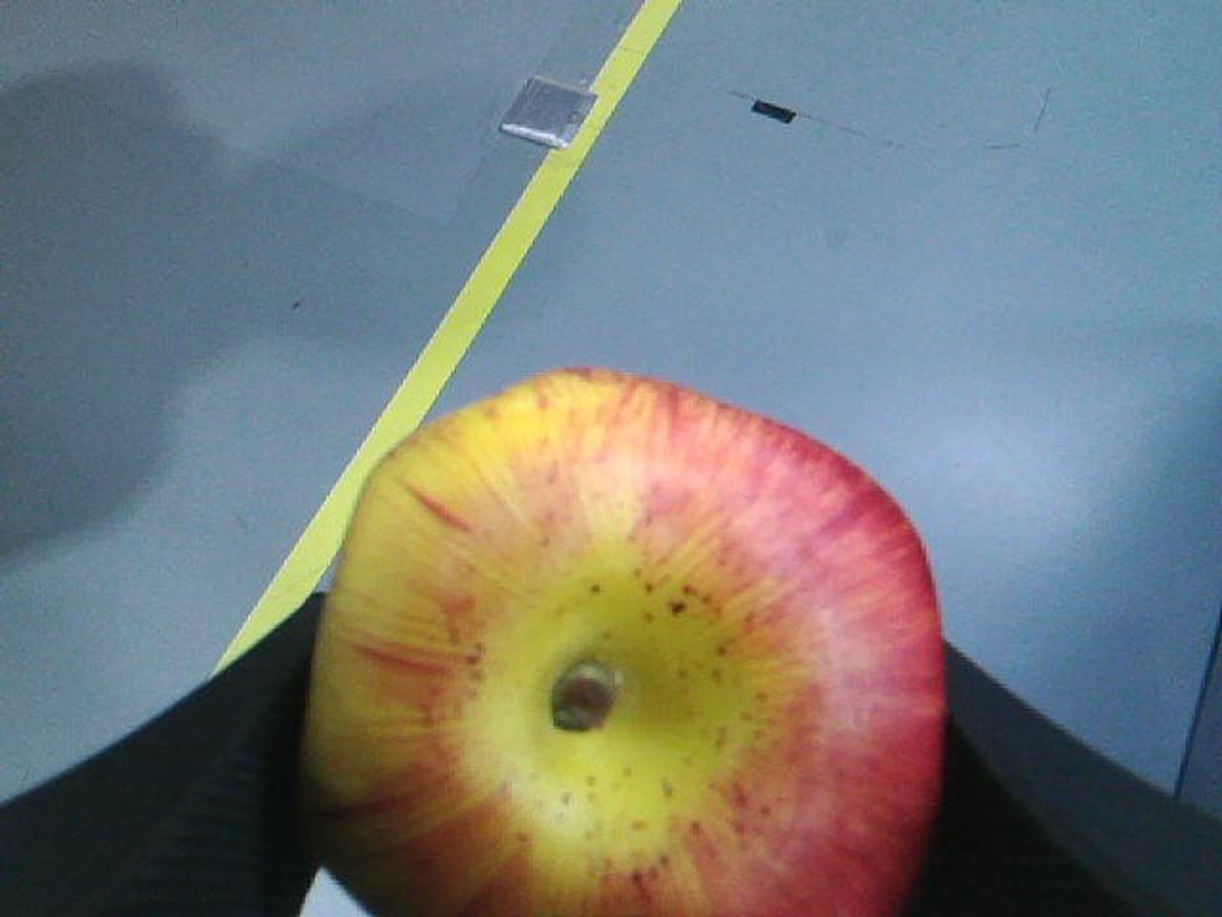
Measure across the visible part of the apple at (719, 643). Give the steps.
Real size ≈ 6.0 cm
Edges: (317, 643), (940, 643)
Size in pixels = 940 - 317 = 623 px
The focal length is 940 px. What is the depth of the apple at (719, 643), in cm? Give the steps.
Depth = focal length × real size / size in pixels = 940 × 6.0 / 623 = 9.1 cm
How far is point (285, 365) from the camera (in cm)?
127.7
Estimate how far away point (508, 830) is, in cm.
8.5
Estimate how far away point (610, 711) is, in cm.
9.0
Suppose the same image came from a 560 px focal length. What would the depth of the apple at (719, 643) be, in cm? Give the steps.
Depth = focal length × real size / size in pixels = 560 × 6.0 / 623 = 5.4 cm
